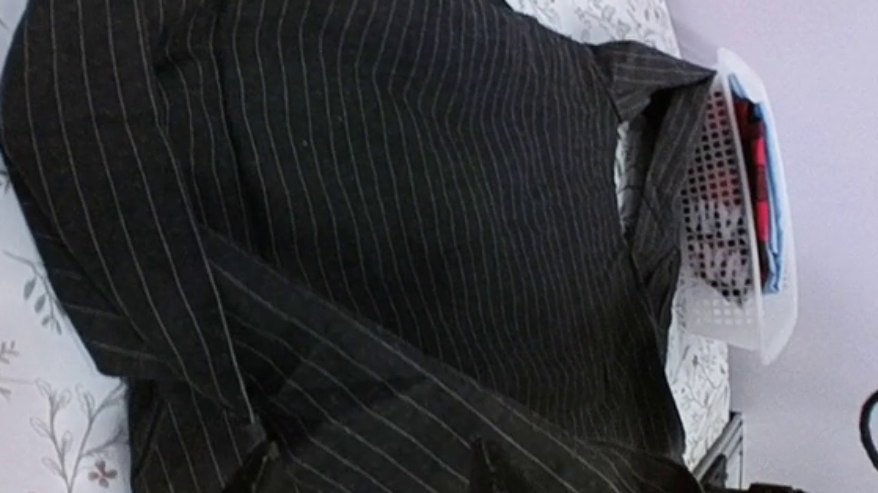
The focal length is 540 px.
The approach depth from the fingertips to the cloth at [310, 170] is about 7.2 in.
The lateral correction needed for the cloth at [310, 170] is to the left.
